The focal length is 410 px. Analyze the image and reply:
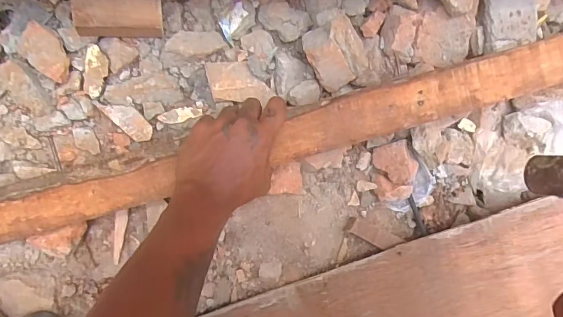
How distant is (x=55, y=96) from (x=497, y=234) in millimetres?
561

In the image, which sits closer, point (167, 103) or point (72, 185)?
point (72, 185)

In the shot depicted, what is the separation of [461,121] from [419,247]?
19.0 centimetres

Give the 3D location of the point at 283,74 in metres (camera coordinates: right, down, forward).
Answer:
(0.002, -0.106, 0.523)

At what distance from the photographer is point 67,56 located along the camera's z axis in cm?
45.7

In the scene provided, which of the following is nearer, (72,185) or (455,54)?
(72,185)

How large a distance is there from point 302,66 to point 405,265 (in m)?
0.287

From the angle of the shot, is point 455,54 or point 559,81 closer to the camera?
point 559,81

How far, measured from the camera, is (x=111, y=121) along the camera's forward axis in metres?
0.476

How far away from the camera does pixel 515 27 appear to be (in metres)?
0.561

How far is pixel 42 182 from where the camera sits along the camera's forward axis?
0.414 metres

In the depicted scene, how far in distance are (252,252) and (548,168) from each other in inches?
13.02

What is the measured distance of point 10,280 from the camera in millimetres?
452

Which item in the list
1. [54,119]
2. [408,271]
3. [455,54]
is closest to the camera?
[54,119]

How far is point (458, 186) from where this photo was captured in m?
0.574

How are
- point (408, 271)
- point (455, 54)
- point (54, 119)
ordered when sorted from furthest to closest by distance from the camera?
point (455, 54) > point (408, 271) > point (54, 119)

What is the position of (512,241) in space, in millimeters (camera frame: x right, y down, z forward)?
(296, 106, 528)

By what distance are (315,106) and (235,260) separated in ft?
0.703

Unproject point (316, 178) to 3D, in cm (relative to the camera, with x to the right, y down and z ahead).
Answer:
(4.7, 2.6, 54.9)

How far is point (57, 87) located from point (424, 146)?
1.484ft

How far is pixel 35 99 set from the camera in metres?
0.457

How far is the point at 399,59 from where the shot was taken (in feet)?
1.827

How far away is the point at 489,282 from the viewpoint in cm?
52.7
